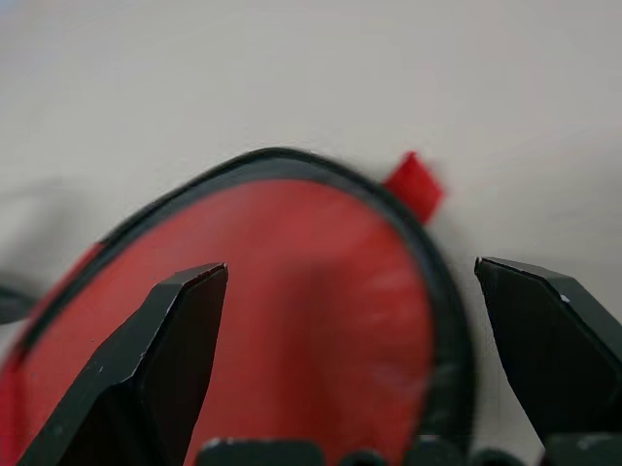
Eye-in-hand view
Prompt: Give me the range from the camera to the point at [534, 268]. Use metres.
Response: 0.082 metres

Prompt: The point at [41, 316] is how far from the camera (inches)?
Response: 7.7 inches

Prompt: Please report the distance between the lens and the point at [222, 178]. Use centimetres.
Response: 18.8 centimetres

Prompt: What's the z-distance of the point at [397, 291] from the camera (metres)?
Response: 0.108 metres

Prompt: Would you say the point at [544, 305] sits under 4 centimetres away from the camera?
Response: nope

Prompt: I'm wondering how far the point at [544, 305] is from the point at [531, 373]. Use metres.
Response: 0.016 metres

